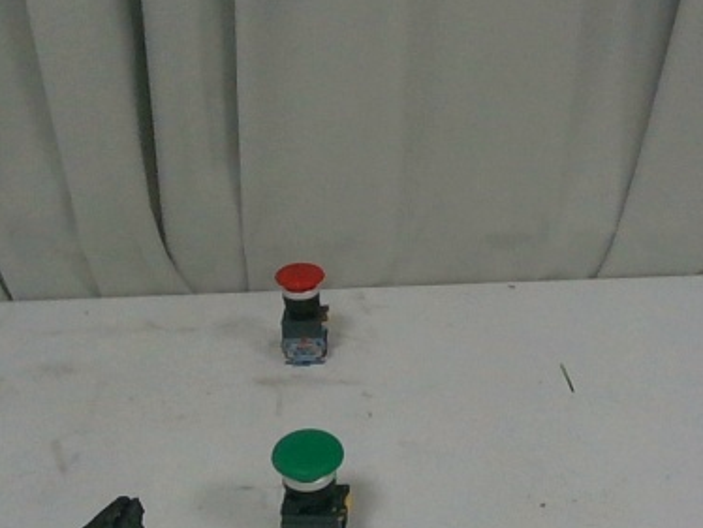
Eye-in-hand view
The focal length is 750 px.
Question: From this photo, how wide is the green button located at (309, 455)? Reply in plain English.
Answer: That'd be about 3.6cm.

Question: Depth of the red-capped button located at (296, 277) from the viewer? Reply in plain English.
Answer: 57.8cm, roughly.

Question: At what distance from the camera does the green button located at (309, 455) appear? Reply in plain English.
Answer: Roughly 39.2cm.

